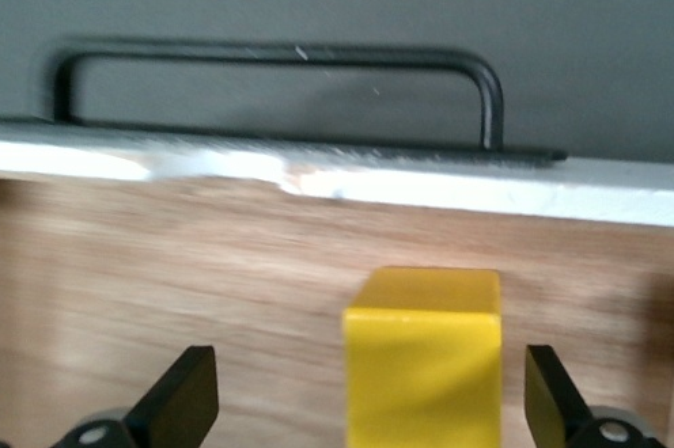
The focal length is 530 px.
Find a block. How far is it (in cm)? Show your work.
Pixel: (423, 364)
Opposite edges: (345, 365), (502, 365)
Size in the image = 502 - 345 = 157 px
True size ~ 4.7 cm
Distance from the camera = focal length * true size / size in the image = 530 * 4.7 / 157 = 15.9 cm
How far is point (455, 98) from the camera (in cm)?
30.5
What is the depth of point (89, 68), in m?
0.334
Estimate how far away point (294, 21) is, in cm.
31.0
